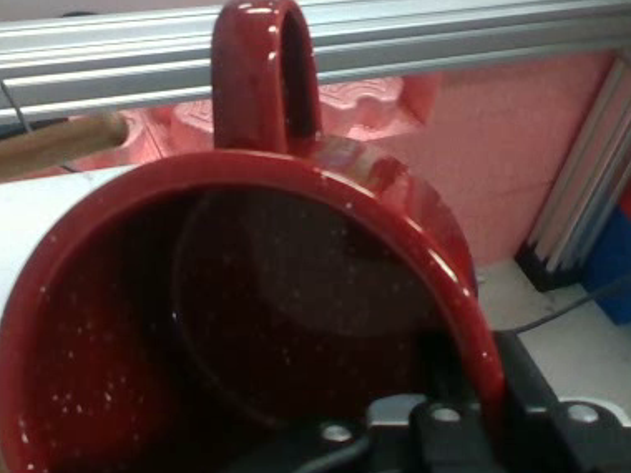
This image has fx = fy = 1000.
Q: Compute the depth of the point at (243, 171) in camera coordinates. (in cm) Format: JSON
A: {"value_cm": 15.6}
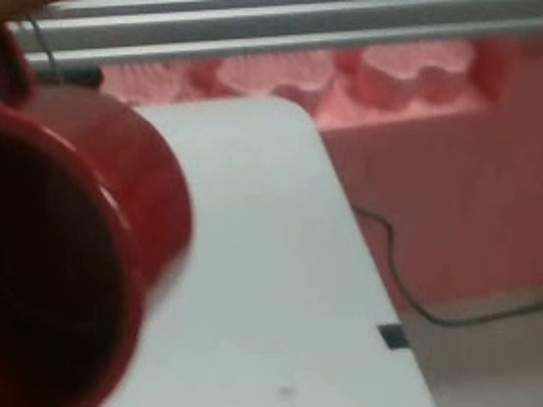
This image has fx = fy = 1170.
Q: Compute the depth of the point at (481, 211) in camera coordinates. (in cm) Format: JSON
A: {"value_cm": 135.9}
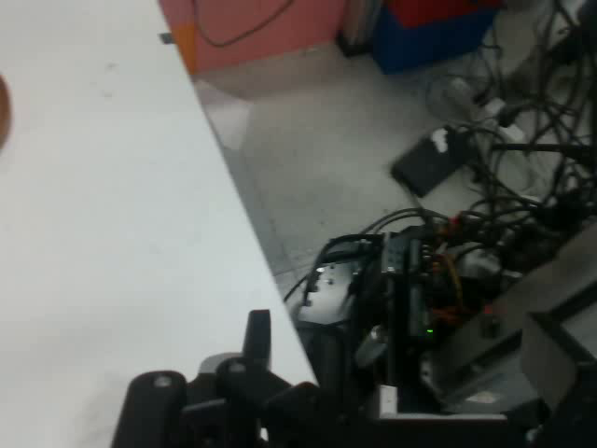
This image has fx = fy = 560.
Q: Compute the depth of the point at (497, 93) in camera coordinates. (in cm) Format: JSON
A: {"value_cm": 148.1}
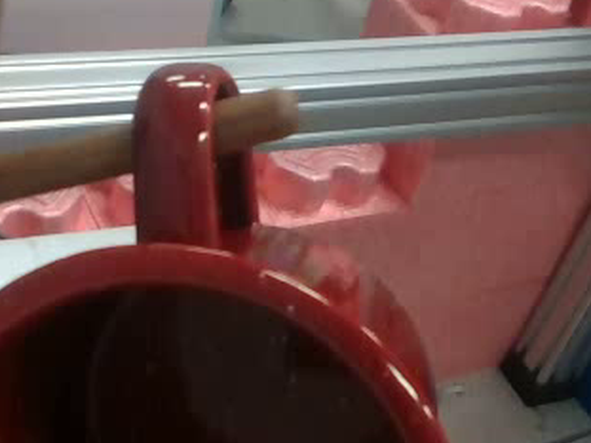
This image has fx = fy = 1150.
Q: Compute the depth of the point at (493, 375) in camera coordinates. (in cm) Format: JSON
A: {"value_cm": 144.0}
